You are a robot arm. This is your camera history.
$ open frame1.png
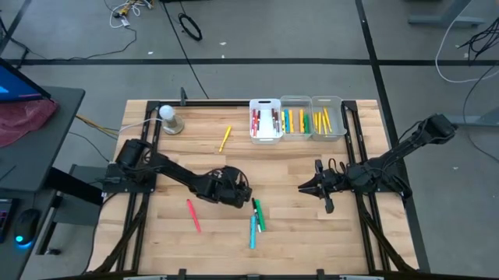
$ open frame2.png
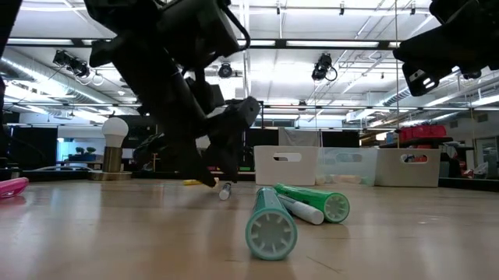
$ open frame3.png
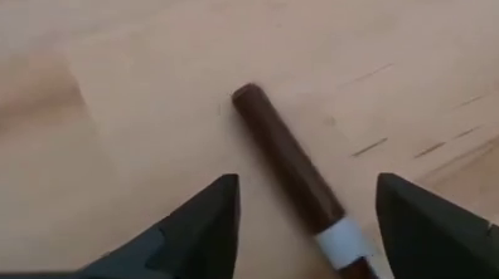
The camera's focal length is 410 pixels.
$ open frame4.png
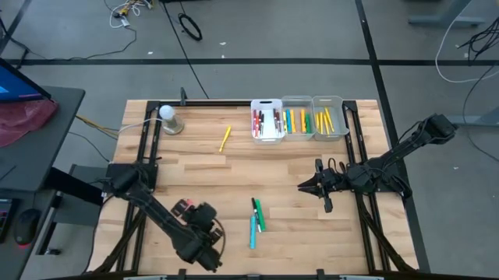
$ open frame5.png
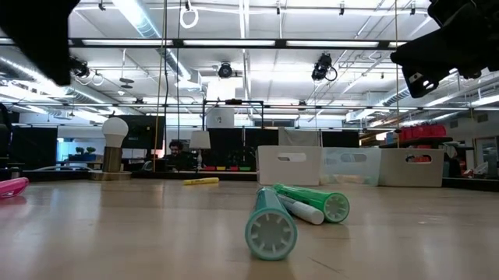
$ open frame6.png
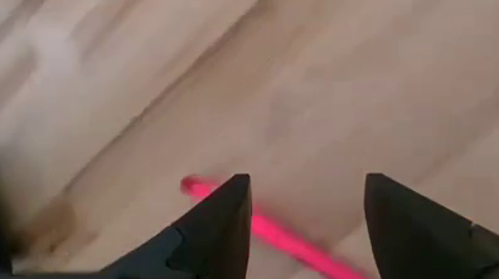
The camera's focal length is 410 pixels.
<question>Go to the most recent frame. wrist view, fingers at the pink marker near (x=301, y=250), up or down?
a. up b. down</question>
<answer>b</answer>
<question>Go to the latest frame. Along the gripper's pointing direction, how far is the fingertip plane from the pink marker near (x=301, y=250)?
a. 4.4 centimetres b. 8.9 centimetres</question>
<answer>b</answer>
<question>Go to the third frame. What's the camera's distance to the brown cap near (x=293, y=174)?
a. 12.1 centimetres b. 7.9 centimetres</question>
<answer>a</answer>
